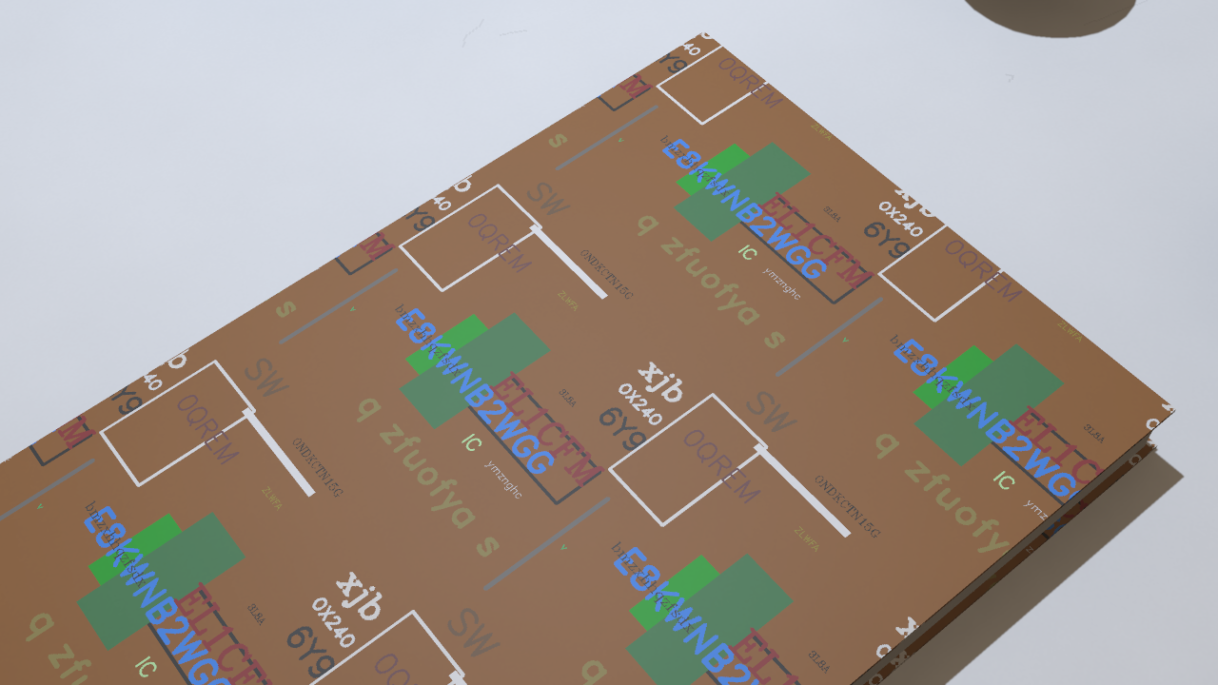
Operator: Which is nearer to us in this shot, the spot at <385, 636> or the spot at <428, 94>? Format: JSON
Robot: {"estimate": "spot at <385, 636>"}
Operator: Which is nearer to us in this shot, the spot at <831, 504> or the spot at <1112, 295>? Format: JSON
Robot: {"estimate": "spot at <831, 504>"}
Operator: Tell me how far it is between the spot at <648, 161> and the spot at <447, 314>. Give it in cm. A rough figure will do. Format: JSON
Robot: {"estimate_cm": 6}
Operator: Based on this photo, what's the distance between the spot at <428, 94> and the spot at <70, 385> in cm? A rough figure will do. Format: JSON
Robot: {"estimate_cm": 11}
